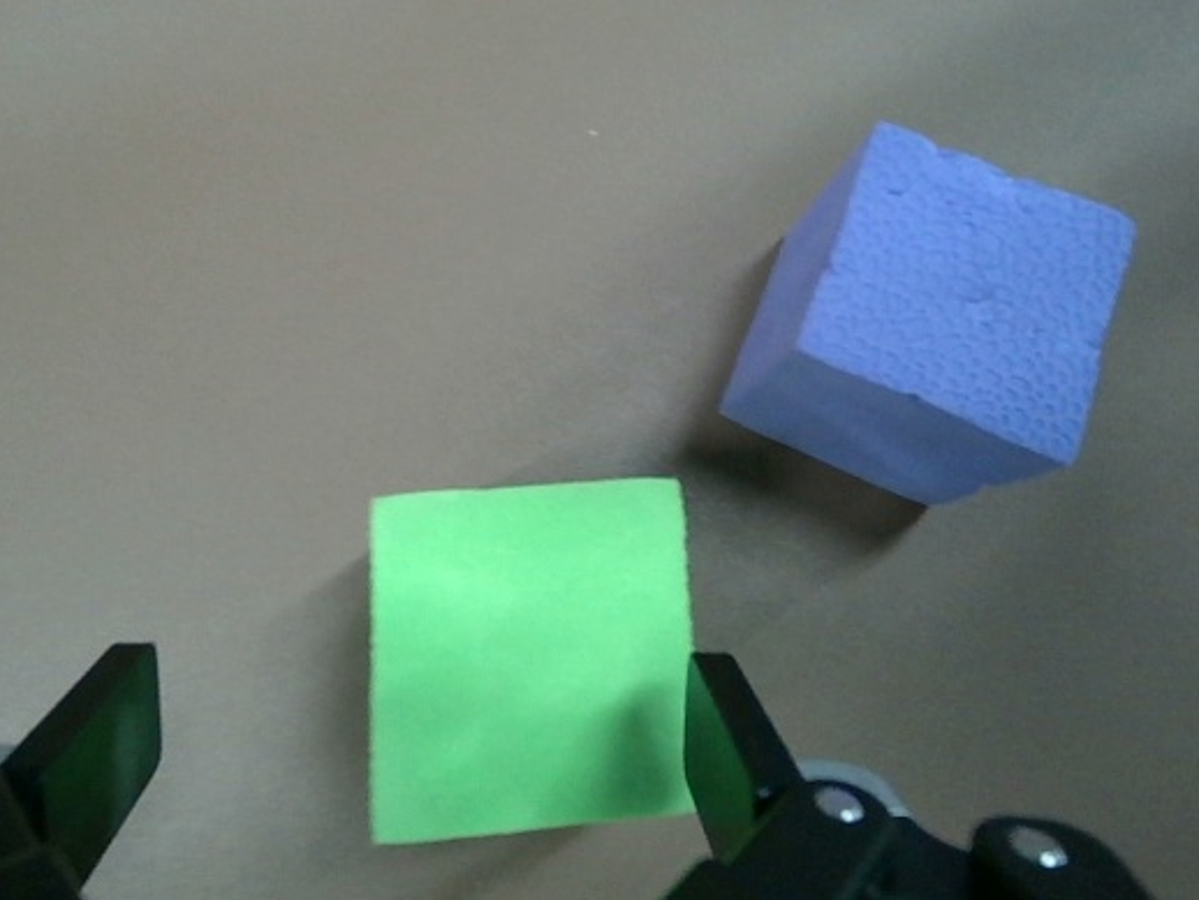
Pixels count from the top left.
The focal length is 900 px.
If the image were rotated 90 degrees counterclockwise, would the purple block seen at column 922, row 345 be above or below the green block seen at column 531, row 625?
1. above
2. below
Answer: 1
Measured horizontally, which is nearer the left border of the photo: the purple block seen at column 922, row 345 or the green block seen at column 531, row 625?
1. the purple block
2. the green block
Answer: 2
